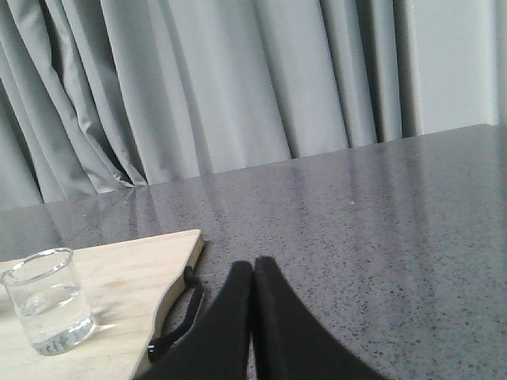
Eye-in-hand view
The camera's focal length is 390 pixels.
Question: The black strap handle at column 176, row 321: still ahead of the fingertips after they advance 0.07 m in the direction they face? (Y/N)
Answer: Y

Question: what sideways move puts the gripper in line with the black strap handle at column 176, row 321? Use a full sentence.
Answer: To line the gripper up with the black strap handle at column 176, row 321, it needs to move 63 mm to the left.

